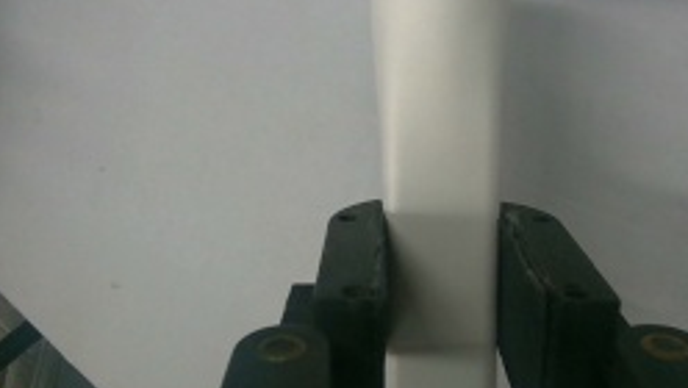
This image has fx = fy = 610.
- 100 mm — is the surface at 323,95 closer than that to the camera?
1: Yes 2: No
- 2
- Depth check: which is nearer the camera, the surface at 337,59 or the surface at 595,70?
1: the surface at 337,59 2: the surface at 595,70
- 2
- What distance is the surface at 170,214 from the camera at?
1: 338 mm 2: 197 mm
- 2
